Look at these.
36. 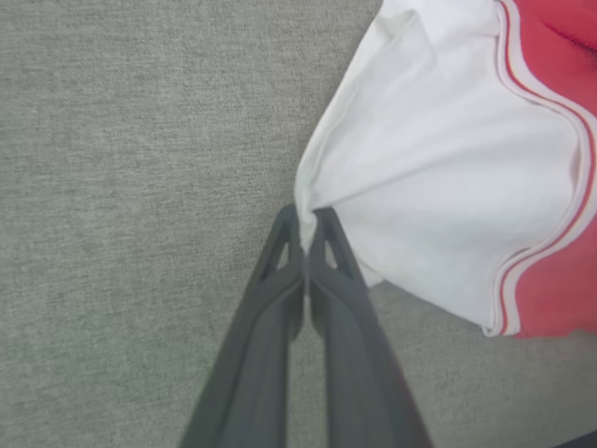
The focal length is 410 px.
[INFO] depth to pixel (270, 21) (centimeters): 16.6
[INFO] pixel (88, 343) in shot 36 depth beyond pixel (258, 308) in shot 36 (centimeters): 7.3
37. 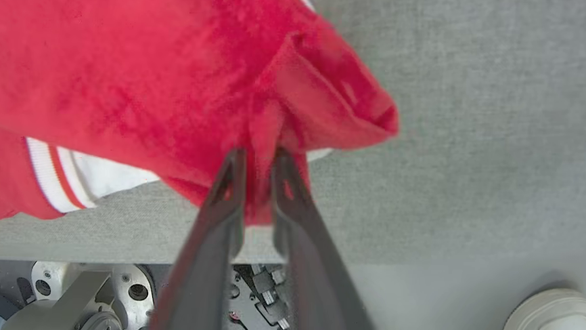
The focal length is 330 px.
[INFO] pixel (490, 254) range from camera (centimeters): 17.1
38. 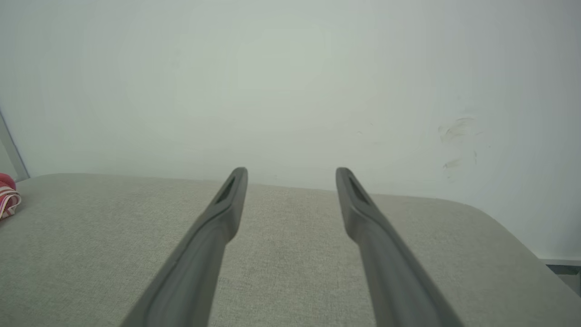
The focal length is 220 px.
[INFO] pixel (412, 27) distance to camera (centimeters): 48.8
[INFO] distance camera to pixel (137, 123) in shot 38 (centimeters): 64.7
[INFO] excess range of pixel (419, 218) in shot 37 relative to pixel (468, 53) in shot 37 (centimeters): 3.6
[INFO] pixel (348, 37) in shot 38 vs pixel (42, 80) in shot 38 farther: pixel (42, 80) in shot 38
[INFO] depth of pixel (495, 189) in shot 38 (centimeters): 59.5
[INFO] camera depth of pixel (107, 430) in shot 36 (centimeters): 14.7
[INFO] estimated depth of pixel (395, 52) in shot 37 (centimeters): 12.2
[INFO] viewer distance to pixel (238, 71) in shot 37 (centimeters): 11.0
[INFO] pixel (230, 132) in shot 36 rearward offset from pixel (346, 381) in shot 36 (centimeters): 9.4
